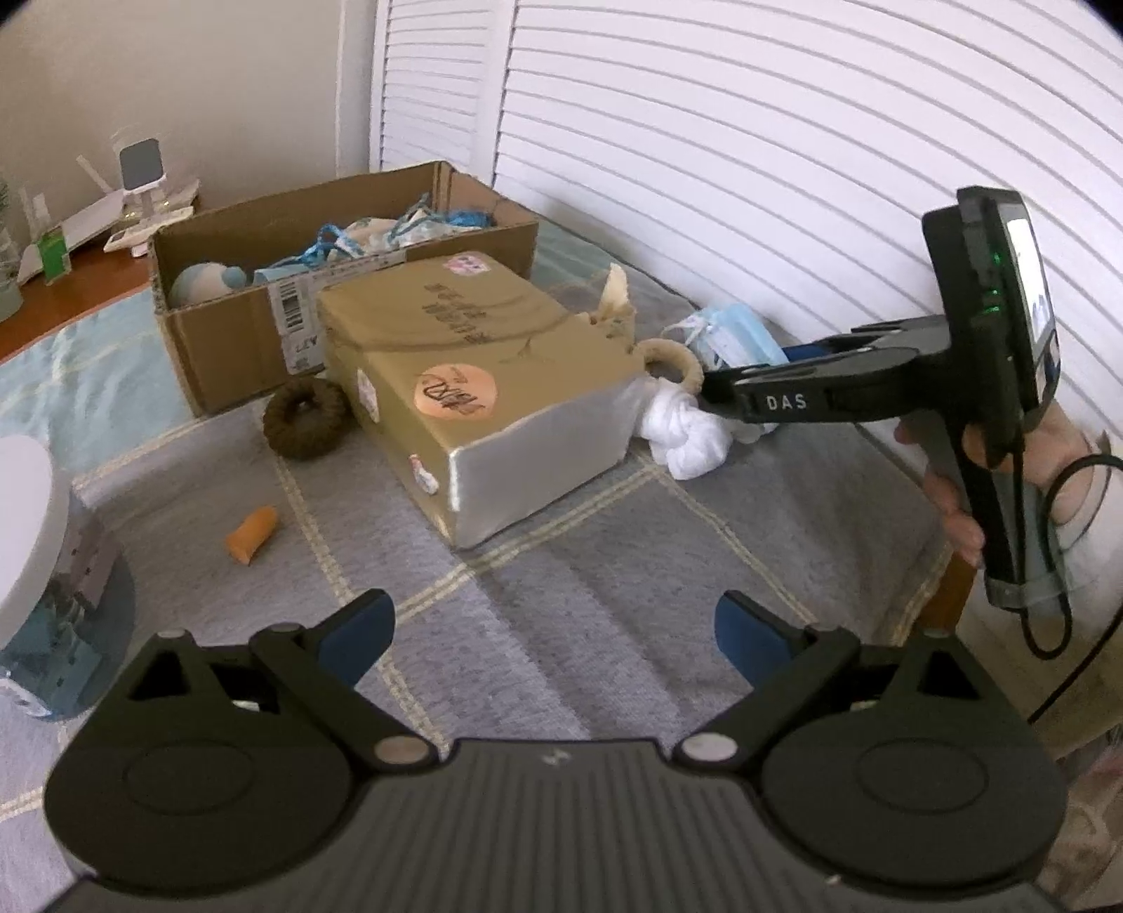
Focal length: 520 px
How far should the jaws open to grab the white cloth @ (692,442)? 1.7 in
Compute the depth of the cardboard box @ (228,353) in camera coordinates. 8.6 in
Checking: how far is the white cloth @ (692,442) from my camera right now? 9.2 in
